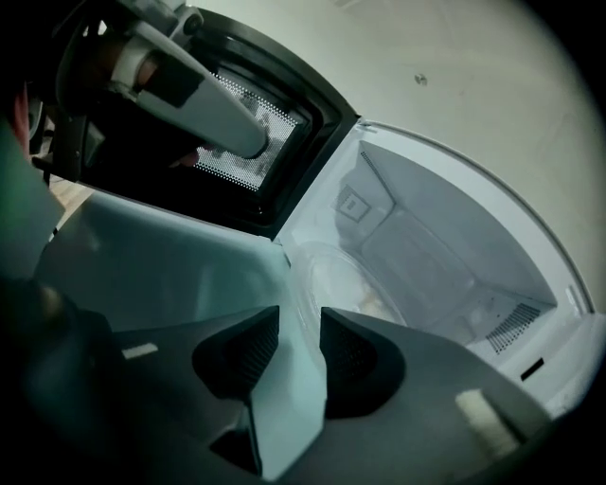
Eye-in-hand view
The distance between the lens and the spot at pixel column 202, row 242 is 18.3 cm.
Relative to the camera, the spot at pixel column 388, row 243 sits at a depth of 38.7 cm.
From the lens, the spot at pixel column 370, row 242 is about 42.7 cm away.
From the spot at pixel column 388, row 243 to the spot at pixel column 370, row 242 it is 5.7 cm.
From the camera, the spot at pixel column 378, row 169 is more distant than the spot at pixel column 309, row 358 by 7.8 cm.
